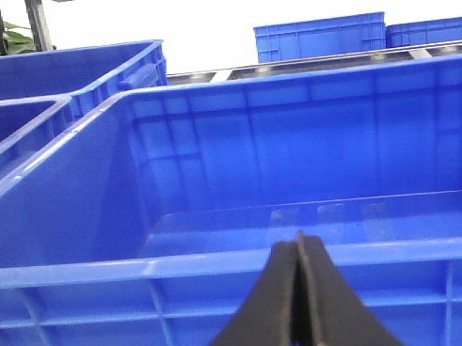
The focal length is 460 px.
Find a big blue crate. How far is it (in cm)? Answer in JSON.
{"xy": [353, 33], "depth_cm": 153.6}
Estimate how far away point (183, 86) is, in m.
0.509
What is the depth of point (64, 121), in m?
0.499
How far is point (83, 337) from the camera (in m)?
0.243
